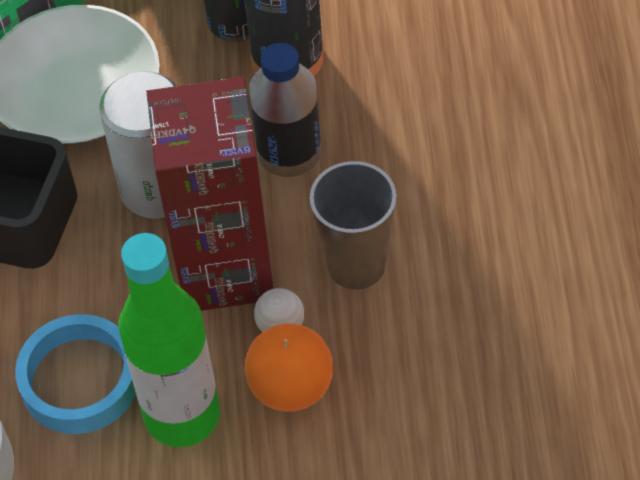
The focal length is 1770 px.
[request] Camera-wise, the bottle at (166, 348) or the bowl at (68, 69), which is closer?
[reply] bottle
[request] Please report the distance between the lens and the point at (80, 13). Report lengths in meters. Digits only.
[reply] 1.58
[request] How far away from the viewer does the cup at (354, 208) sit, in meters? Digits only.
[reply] 1.42
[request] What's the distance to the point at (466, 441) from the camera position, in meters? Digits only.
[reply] 1.36
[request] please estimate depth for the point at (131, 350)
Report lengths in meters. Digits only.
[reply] 1.25
